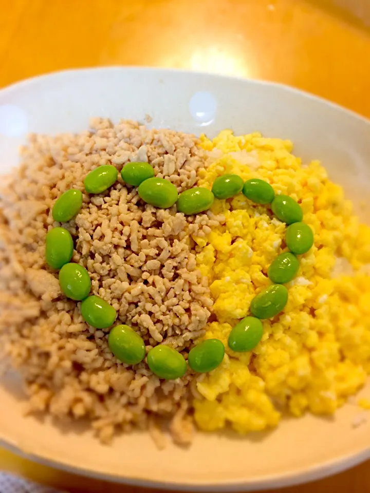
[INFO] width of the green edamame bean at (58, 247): 0.008 m
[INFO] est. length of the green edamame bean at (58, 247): 0.013 m
